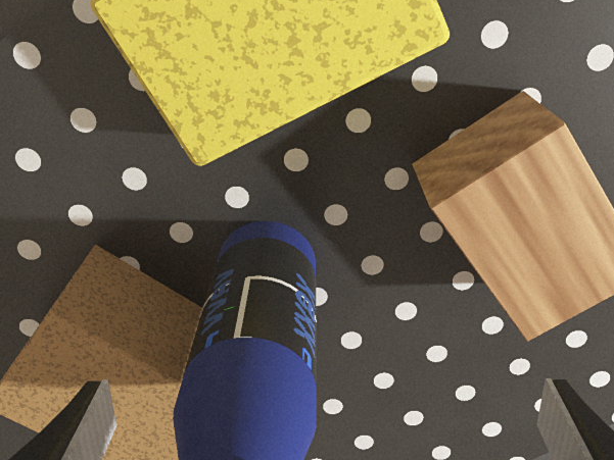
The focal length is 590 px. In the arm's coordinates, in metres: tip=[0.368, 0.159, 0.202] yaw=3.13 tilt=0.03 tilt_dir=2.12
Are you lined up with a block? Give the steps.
Block: pixel (529, 215)
Where the gripper would land: (321, 191)
Error right in the image ≈ 0.071 m
Error up in the image ≈ 0.009 m, after correcting for the viewing angle (in raw pixels, the point is below the landing spot)
Image right, in the arm's axes = (cos(yaw), sin(yaw)) = (cos(3.13), sin(3.13)) = (-1.000, 0.012)
Image up, in the arm's axes = (-sin(yaw), cos(yaw)) = (-0.012, -1.000)
Move = error right × image right + error up × image up = 0.071 × (-1.000, 0.012) + 0.009 × (-0.012, -1.000) = (-0.071, -0.008) m
Goal = tip + move = (0.368, 0.159) + (-0.071, -0.008) = (0.297, 0.151) m
Distance to move = √((-0.071)² + (-0.008)²) = 0.071 m
Lined up (within 0.02 m)? 0.071 ≥ 0.02, so no
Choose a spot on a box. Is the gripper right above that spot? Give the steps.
Box: pixel (113, 345)
Where the gripper would land: (321, 191)
Error right in the image ≈ -0.077 m
Error up in the image ≈ -0.039 m
Image right, in the arm's axes = (cos(yaw), sin(yaw)) = (cos(3.13), sin(3.13)) = (-1.000, 0.012)
Image up, in the arm's axes = (-sin(yaw), cos(yaw)) = (-0.012, -1.000)
Move = error right × image right + error up × image up = -0.077 × (-1.000, 0.012) + (-0.039) × (-0.012, -1.000) = (0.077, 0.038) m
Goal = tip + move = (0.368, 0.159) + (0.077, 0.038) = (0.445, 0.197) m
Distance to move = √(0.077² + 0.038²) = 0.086 m
Lined up (within 0.02 m)? 0.086 ≥ 0.02, so no
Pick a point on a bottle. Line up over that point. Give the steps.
Bottle: pixel (253, 353)
Where the gripper would land: (321, 191)
Error right in the image ≈ -0.021 m
Error up in the image ≈ -0.013 m
Image right, in the arm's axes = (cos(yaw), sin(yaw)) = (cos(3.13), sin(3.13)) = (-1.000, 0.012)
Image up, in the arm's axes = (-sin(yaw), cos(yaw)) = (-0.012, -1.000)
Move = error right × image right + error up × image up = -0.021 × (-1.000, 0.012) + (-0.013) × (-0.012, -1.000) = (0.021, 0.013) m
Goal = tip + move = (0.368, 0.159) + (0.021, 0.013) = (0.389, 0.172) m
Distance to move = √(0.021² + 0.013²) = 0.025 m
Lined up before moving (within 0.02 m)? 0.025 ≥ 0.02, so no
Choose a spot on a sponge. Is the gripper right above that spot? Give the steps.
Sponge: pixel (263, 43)
Where the gripper would land: (321, 191)
Error right in the image ≈ -0.019 m
Error up in the image ≈ 0.066 m
Image right, in the arm's axes = (cos(yaw), sin(yaw)) = (cos(3.13), sin(3.13)) = (-1.000, 0.012)
Image up, in the arm's axes = (-sin(yaw), cos(yaw)) = (-0.012, -1.000)
Move = error right × image right + error up × image up = -0.019 × (-1.000, 0.012) + 0.066 × (-0.012, -1.000) = (0.018, -0.066) m
Goal = tip + move = (0.368, 0.159) + (0.018, -0.066) = (0.386, 0.093) m
Distance to move = √(0.018² + (-0.066)²) = 0.068 m
Lined up (within 0.02 m)? 0.068 ≥ 0.02, so no
